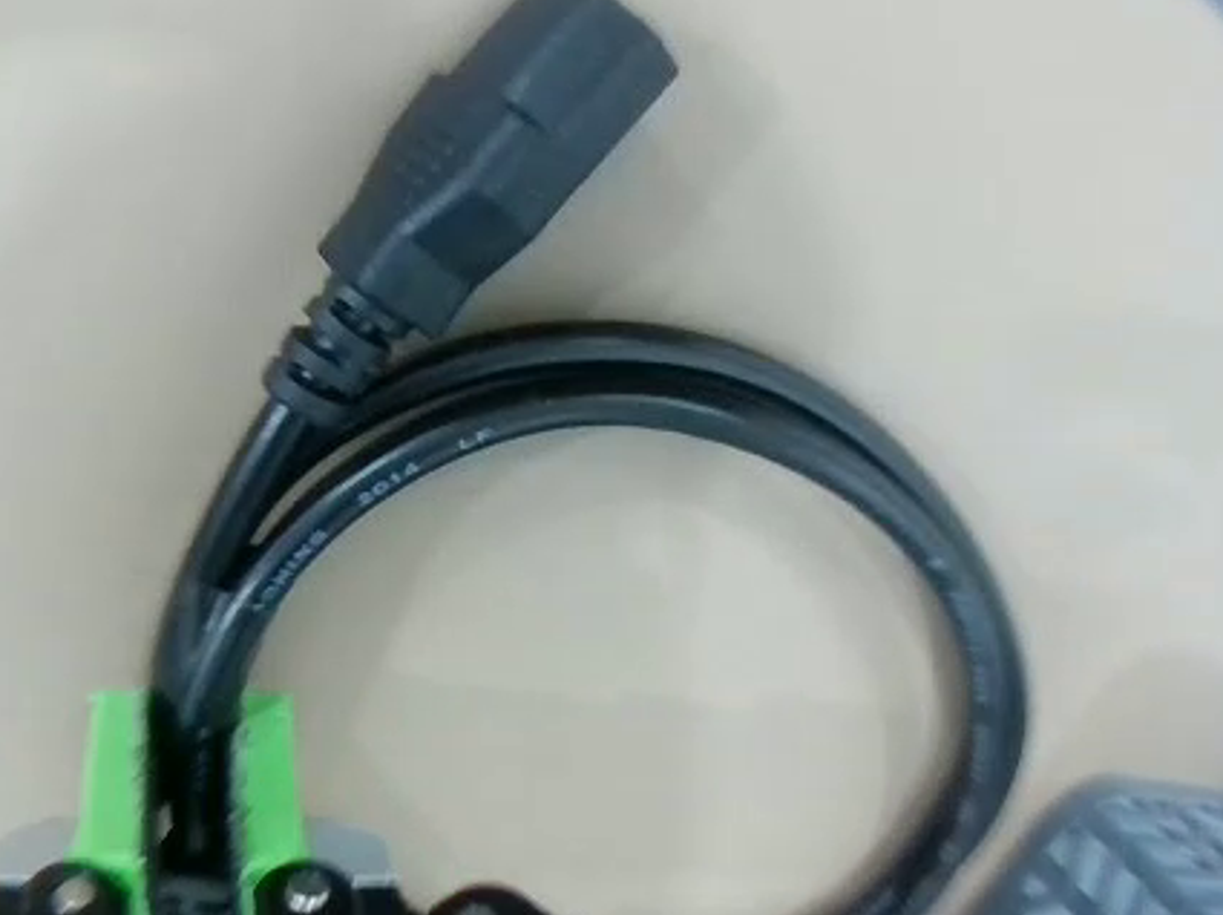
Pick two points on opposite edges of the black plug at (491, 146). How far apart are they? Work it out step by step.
True size ~ 4.4 cm
Edges: (361, 295), (618, 3)
Size in the image = sqrt((618 - 361)**2 + (295 - 3)**2) = 389 px
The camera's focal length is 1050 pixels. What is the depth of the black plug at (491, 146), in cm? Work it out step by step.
Depth = focal length * true size / size in the image = 1050 * 4.4 / 389 = 11.9 cm
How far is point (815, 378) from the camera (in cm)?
14.0
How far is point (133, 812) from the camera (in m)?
0.11
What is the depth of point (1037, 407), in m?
0.13
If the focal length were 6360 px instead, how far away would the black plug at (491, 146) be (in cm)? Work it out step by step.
Depth = focal length * true size / size in the image = 6360 * 4.4 / 389 = 71.9 cm
